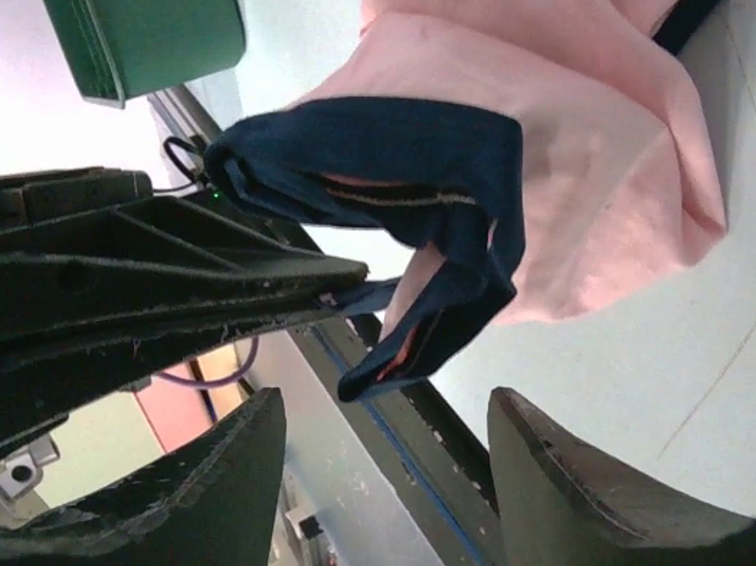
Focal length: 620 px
| gripper tip distance to the pink cloth near x=611, y=143 | 7 centimeters |
